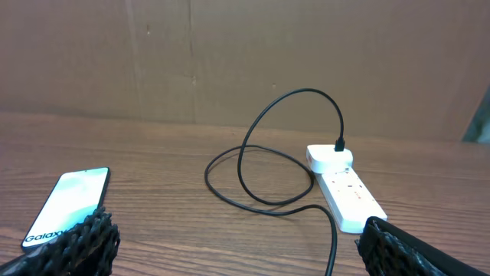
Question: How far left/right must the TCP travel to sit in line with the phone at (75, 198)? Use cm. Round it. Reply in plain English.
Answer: I need to move sideways to line up with the phone at (75, 198), and the move is 25 centimetres to the left.

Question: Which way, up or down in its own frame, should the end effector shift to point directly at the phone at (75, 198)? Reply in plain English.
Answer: To aim directly at the phone at (75, 198), the end effector must shift, in its own frame, down.

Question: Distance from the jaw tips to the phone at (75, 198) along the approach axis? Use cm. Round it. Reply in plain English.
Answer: The approach depth from the fingertips to the phone at (75, 198) is about 22 centimetres.

